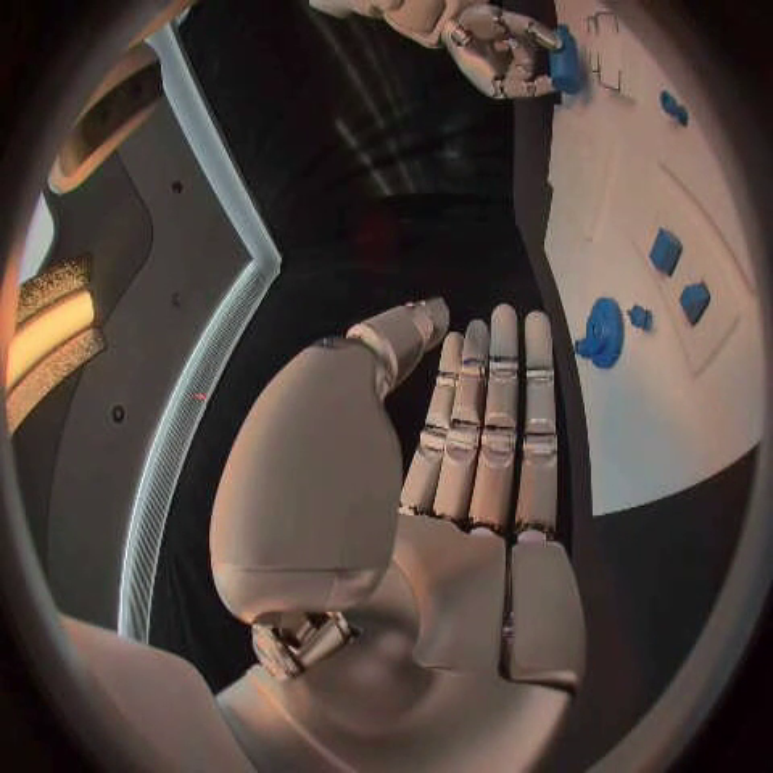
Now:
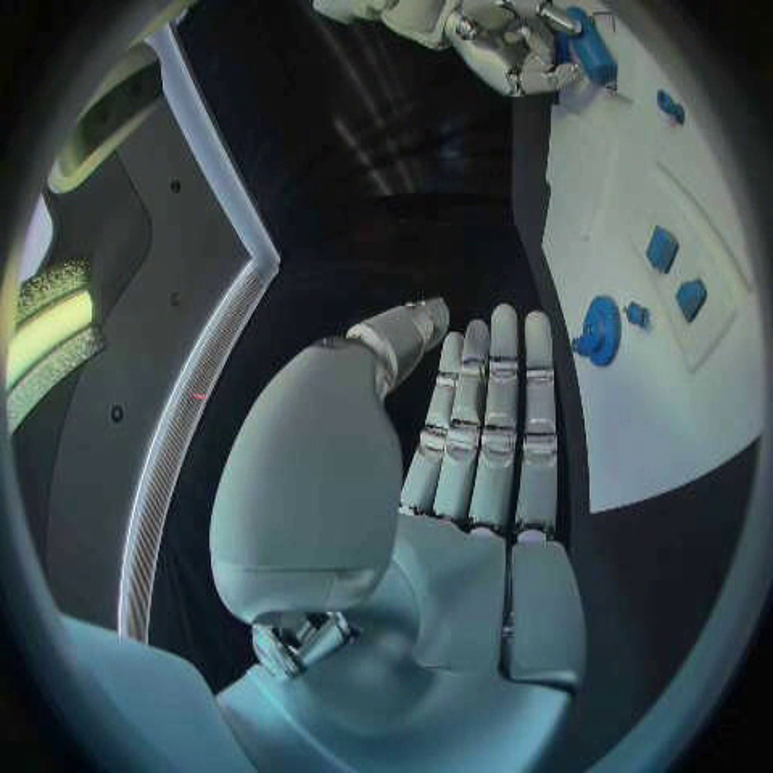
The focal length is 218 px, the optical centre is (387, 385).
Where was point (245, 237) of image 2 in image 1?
[247, 238]
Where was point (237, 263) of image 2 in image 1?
[239, 264]
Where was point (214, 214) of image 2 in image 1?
[215, 215]
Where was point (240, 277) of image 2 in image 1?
[241, 278]
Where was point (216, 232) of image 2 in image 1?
[217, 233]
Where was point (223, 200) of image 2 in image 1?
[224, 201]
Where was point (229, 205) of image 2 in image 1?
[230, 205]
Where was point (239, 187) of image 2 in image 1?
[240, 188]
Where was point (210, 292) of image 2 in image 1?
[211, 292]
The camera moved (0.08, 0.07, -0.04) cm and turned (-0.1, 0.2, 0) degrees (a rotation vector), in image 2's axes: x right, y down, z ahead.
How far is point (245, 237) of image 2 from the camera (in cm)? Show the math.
In image 1: (247, 238)
Lens distortion: too large to triangulate
Depth by eye ≈ 132.3 cm
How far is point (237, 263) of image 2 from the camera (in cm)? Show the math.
In image 1: (239, 264)
Lens distortion: too large to triangulate
Depth by eye ≈ 133.1 cm
